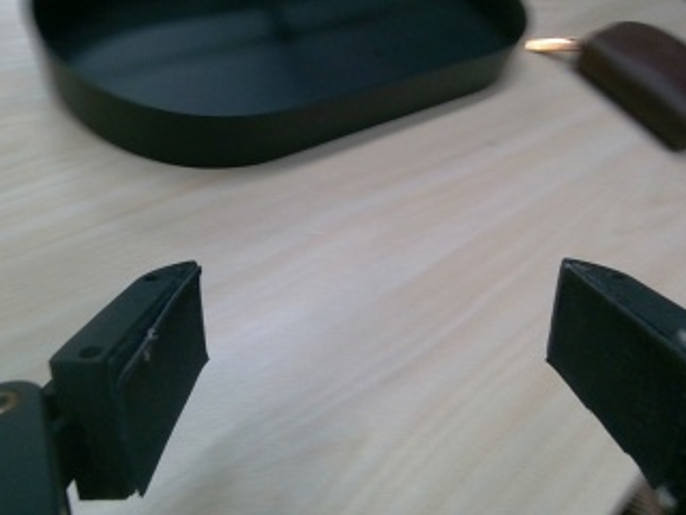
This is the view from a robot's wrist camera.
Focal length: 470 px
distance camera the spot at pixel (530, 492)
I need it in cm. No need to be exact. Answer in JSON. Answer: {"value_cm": 16}
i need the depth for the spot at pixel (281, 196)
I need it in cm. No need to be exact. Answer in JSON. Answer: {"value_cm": 21}
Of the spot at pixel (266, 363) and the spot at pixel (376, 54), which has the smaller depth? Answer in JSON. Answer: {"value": "spot at pixel (266, 363)"}
